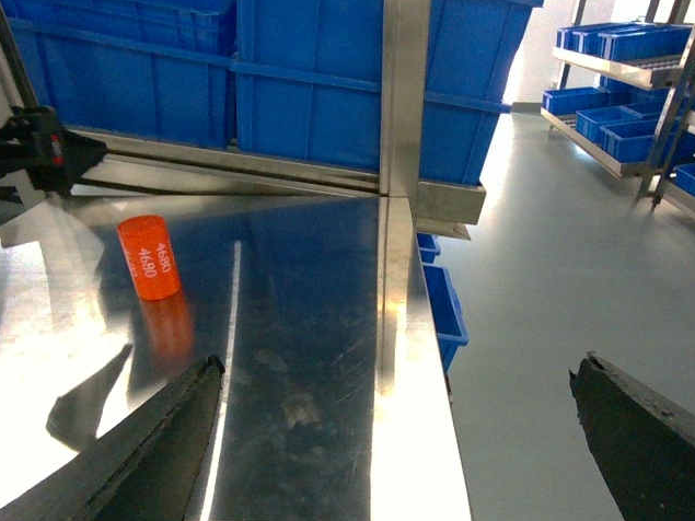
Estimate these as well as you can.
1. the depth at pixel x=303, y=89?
That's 749 millimeters.
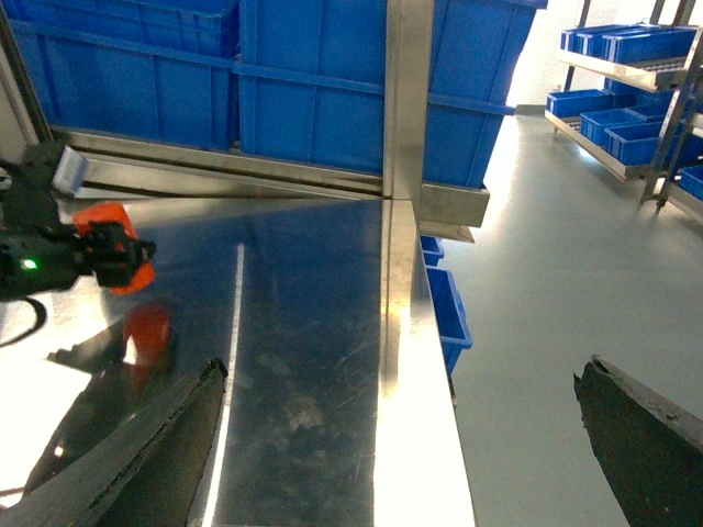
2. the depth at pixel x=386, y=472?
That's 305 millimeters.
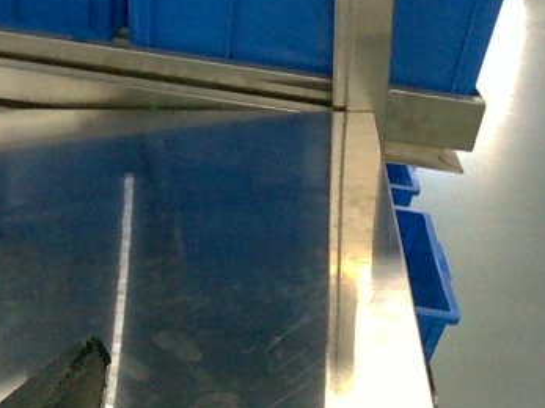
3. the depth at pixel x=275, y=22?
That's 786 millimeters.
